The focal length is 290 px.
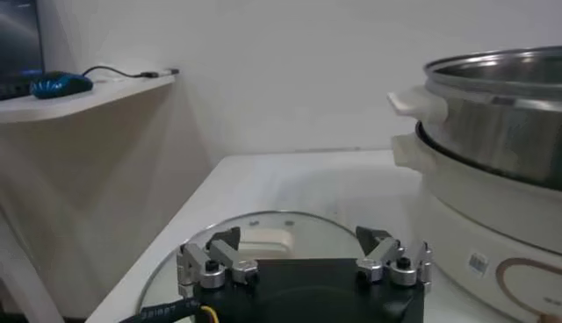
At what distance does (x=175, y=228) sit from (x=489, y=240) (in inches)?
16.34

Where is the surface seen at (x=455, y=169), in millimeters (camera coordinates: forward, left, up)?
(264, -158, -5)

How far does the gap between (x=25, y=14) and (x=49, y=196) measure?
0.522 meters

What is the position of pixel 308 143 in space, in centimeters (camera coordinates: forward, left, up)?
(70.2, -6.0, 5.0)

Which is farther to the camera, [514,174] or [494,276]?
[494,276]

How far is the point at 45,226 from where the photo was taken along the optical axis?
0.946 m

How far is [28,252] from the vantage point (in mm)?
1011

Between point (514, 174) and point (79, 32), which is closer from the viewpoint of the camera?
point (514, 174)

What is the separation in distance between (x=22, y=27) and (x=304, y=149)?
693 millimetres

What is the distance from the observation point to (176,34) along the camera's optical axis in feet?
2.108

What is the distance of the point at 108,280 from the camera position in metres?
1.013

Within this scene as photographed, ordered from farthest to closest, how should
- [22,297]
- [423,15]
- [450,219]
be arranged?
[22,297] → [423,15] → [450,219]

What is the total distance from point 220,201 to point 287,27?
1.254 ft

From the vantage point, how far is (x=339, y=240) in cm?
39.4

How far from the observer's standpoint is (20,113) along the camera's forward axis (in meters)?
0.380

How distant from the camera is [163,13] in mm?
628

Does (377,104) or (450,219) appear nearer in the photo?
(450,219)

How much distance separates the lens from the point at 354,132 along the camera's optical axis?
67.6 centimetres

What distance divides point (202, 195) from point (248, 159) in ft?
0.578

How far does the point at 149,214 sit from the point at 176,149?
0.245m

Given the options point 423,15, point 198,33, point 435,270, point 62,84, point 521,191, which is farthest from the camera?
point 198,33

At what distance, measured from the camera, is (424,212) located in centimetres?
35.2

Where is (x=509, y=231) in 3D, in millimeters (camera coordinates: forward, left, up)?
(241, -191, -57)
